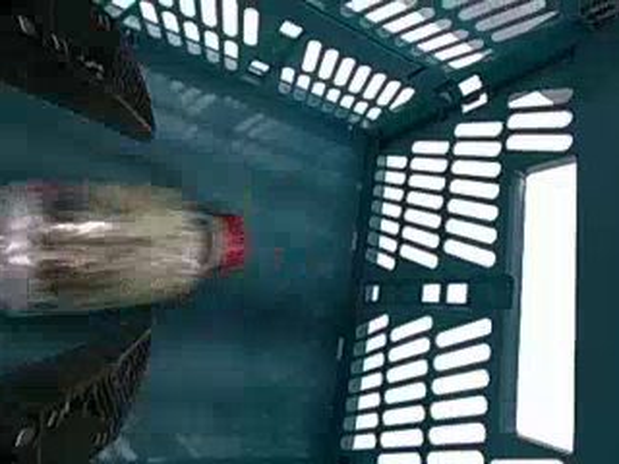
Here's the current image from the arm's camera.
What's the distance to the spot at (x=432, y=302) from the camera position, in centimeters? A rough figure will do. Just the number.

28

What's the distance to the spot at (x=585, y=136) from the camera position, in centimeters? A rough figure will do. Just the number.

21

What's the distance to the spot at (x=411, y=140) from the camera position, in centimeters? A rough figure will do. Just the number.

34

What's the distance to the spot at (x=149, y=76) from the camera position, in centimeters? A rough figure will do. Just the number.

30

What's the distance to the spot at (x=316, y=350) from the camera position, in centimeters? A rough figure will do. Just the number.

34

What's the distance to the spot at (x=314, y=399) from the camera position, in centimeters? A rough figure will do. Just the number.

33

